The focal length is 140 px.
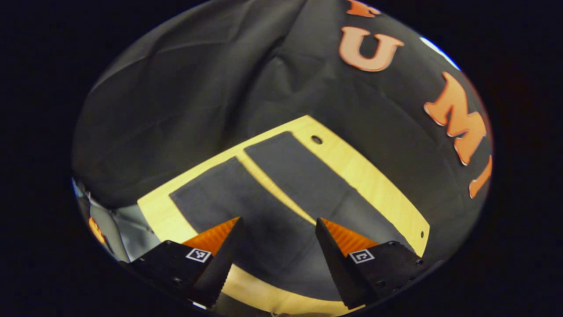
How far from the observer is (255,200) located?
323 millimetres

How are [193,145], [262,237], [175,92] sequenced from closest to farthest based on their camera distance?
1. [262,237]
2. [175,92]
3. [193,145]

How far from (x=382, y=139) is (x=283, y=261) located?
2.063 feet

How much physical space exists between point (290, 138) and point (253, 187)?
266mm

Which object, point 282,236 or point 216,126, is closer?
point 282,236

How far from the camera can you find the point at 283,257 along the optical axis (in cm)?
24.2

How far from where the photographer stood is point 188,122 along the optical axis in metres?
0.610

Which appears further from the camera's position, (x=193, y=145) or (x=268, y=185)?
(x=193, y=145)

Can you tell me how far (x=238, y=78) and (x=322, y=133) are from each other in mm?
528

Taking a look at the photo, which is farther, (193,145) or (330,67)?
(193,145)

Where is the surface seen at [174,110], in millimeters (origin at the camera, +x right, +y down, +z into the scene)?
(-525, -285, 503)

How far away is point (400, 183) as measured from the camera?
0.509 meters

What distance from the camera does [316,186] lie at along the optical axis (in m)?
0.404

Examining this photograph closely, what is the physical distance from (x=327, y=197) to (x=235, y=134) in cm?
74.8

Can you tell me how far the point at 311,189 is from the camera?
15.39 inches

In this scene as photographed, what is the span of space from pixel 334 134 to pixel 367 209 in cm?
42.3

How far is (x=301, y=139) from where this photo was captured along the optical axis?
1.770ft

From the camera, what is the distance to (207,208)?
27.1 centimetres

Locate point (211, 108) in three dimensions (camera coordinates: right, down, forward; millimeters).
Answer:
(-370, -319, 637)

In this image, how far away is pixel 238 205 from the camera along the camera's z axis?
301 mm

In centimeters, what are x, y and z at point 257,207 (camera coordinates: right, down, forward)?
(-5.7, 12.1, 31.2)

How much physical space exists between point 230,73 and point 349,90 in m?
0.565

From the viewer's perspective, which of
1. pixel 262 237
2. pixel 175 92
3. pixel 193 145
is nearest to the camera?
pixel 262 237
